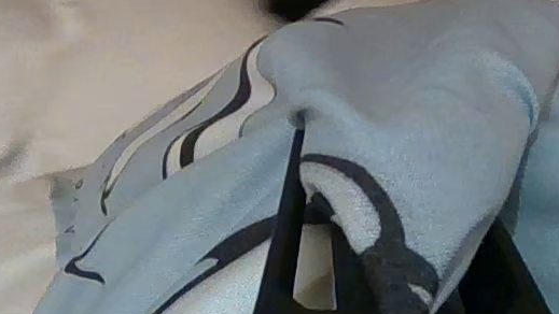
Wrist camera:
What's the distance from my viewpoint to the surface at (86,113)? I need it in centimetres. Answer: 99.7
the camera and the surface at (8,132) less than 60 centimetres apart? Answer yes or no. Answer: No.
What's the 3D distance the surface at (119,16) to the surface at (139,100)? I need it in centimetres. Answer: 15.6
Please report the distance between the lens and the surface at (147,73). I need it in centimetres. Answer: 101.4
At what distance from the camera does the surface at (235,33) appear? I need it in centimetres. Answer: 106.9
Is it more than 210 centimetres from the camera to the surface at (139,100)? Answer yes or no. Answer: No.
